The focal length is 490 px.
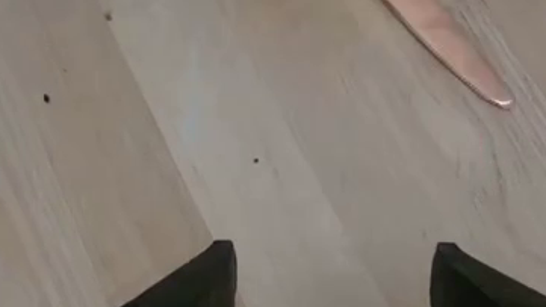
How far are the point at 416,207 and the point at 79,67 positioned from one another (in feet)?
0.507

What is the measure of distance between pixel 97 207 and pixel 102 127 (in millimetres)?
34

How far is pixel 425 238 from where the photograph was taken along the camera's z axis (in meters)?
0.180

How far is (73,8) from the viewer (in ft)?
0.741

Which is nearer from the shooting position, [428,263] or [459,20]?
[428,263]

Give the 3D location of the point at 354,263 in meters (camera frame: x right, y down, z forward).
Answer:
(0.031, 0.042, 0.181)

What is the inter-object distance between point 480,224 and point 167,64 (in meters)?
0.143

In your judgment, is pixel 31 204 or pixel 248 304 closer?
pixel 248 304

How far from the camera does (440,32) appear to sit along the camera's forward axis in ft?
0.660

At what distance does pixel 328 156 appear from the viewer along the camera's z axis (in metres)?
0.193

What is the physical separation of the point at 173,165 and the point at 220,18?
6.7cm

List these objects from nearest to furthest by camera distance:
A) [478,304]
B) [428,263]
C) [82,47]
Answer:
[478,304] → [428,263] → [82,47]

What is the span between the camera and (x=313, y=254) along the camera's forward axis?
0.184 metres

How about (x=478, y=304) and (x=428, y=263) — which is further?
(x=428, y=263)

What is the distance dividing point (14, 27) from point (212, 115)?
0.341ft

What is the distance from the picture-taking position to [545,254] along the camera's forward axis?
6.83 inches

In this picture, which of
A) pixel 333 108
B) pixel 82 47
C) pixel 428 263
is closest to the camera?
pixel 428 263

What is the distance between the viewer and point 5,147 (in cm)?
21.2

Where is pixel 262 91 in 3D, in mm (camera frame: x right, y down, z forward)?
(-4, -25, 204)

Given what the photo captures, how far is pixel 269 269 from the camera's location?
0.185m

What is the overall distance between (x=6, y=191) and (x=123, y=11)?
0.302 feet

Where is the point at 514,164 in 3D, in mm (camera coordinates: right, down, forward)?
(92, 4, 183)

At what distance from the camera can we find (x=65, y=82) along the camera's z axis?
0.216m
